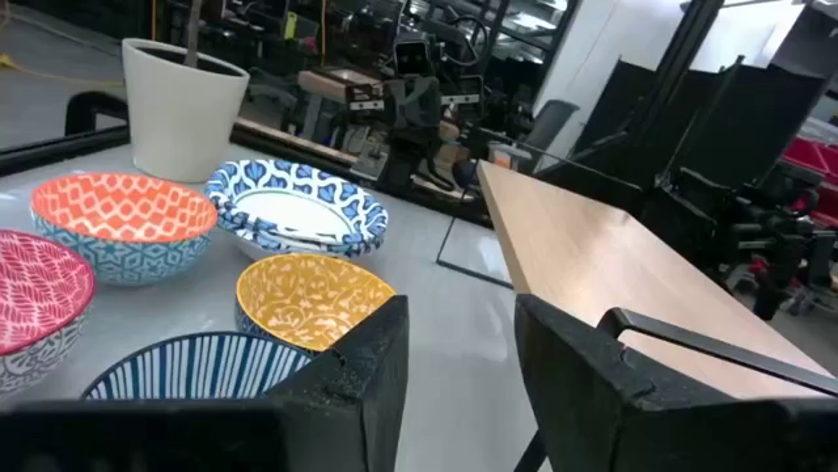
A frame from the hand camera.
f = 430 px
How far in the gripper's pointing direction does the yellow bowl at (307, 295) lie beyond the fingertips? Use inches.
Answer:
8.6
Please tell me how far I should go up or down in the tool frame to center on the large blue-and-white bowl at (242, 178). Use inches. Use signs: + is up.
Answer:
-1.6
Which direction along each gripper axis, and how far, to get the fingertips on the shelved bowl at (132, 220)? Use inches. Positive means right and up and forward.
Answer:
(-10.4, -2.1, 10.0)
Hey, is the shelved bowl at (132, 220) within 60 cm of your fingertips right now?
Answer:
Yep.
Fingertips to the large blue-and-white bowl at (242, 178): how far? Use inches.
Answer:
16.8
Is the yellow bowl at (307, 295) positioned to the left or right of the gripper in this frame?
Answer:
left
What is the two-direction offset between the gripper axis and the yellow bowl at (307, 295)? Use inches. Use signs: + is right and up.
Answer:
(-4.2, -4.3)
